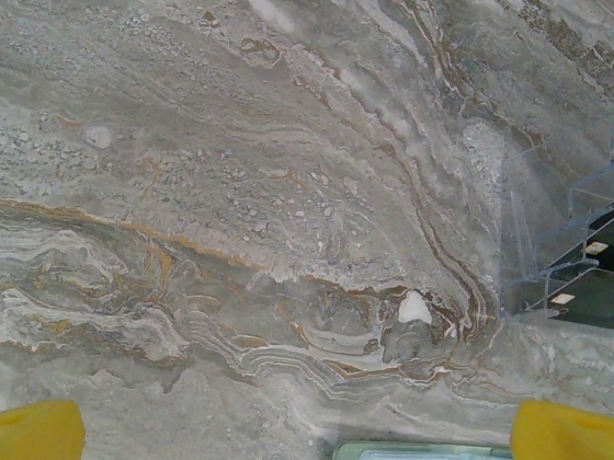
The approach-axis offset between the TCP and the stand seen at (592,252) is 13.4 cm.
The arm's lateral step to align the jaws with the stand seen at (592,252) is 15.3 cm to the right.
